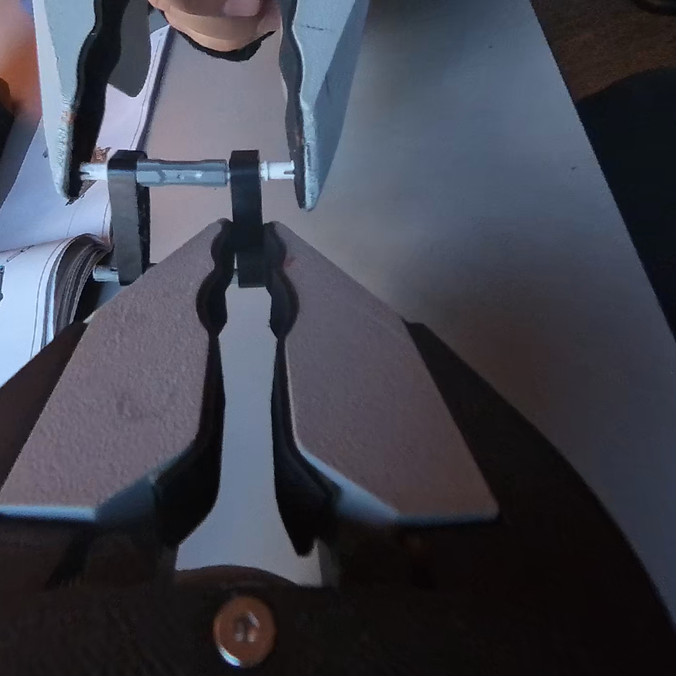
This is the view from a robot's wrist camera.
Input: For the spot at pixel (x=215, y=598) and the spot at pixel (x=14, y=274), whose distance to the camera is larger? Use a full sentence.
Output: Comparing the spot at pixel (x=215, y=598) with the spot at pixel (x=14, y=274), the object at greater depth is the spot at pixel (x=14, y=274).
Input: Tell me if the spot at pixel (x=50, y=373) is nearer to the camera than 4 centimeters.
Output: no
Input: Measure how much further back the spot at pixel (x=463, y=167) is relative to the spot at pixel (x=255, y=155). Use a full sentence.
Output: In this image, the spot at pixel (x=463, y=167) is behind the spot at pixel (x=255, y=155) by roughly 6.8 centimeters.
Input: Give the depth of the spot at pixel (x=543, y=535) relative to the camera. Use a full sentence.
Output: The distance from the camera to the spot at pixel (x=543, y=535) is 7.1 centimeters.
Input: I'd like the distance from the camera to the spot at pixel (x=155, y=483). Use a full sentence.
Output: The spot at pixel (x=155, y=483) appears at a camera distance of 6.7 centimeters.
